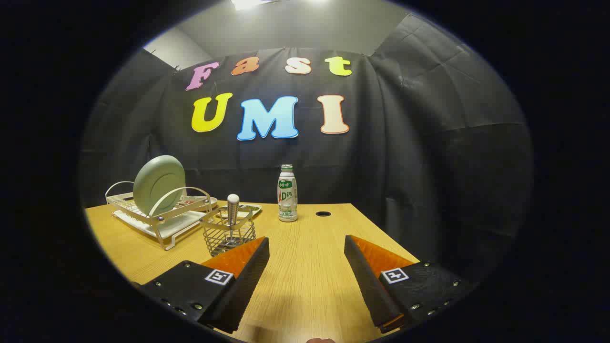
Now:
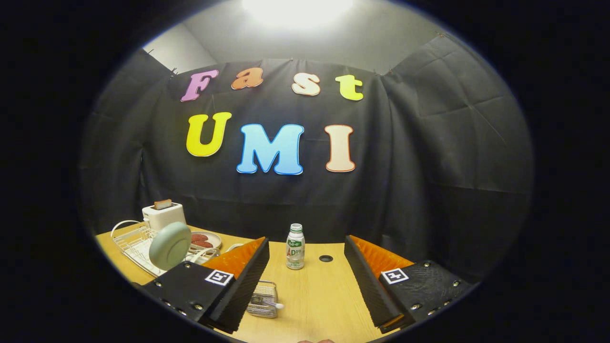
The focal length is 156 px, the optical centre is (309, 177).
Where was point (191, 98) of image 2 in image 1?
[195, 87]
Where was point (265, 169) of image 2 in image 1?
[263, 135]
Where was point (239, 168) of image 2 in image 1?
[239, 137]
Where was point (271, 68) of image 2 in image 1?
[266, 56]
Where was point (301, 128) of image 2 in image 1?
[295, 99]
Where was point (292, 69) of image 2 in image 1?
[284, 55]
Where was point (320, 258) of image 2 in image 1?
[317, 213]
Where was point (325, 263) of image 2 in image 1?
[322, 217]
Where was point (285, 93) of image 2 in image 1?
[279, 73]
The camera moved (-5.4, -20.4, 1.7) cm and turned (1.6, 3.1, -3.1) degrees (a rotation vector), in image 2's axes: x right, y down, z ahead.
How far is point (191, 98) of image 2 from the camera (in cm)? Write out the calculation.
Same point in image 1: (195, 87)
Lens distortion: too large to triangulate
Depth by eye ≈ 68.7 cm
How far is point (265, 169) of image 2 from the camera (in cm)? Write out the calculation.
Same point in image 1: (263, 135)
Lens distortion: too large to triangulate
Depth by eye ≈ 77.1 cm
